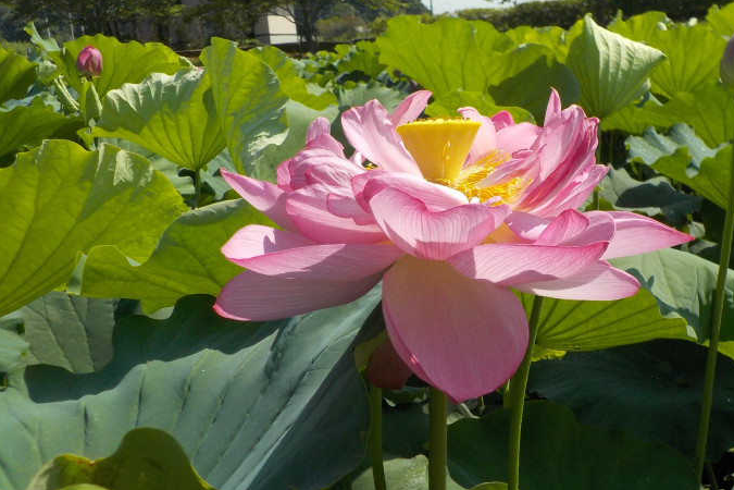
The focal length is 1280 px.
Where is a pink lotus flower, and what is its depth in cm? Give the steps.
Location: (438, 232)
Edges: (223, 248), (686, 235)
Span in pixels = √((686 - 223)² + (248 - 235)²) = 463 px
True span ≈ 21.9 cm
Depth = focal length · true span / span in pixels = 1280 · 21.9 / 463 = 60.5 cm
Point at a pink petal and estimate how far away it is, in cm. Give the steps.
Location: (324, 264)
Edges: (239, 264), (400, 255)
Span in pixels = √((400 - 239)² + (264 - 255)²) = 161 px
True span ≈ 7.5 cm
Depth = focal length · true span / span in pixels = 1280 · 7.5 / 161 = 59.6 cm
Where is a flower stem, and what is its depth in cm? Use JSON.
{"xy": [716, 317], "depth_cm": 87.1}
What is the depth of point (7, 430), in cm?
68.1
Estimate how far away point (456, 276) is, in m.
0.603
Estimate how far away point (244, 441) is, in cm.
69.7
